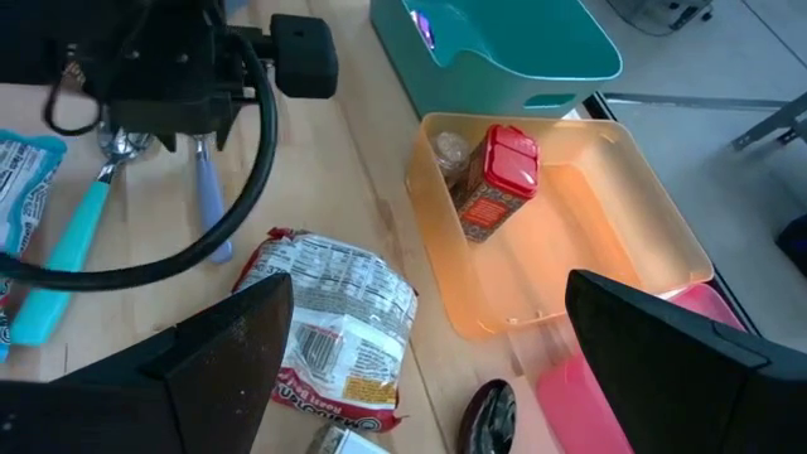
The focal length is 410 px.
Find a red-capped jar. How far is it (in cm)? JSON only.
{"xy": [497, 183], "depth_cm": 31.5}
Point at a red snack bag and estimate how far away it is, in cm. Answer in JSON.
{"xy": [354, 296], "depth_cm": 26.5}
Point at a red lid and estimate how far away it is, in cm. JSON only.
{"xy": [511, 150], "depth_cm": 33.3}
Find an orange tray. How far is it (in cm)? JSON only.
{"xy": [600, 225], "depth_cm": 45.2}
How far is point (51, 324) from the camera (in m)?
0.233
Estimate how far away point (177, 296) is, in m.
0.272
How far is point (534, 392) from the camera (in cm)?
32.7
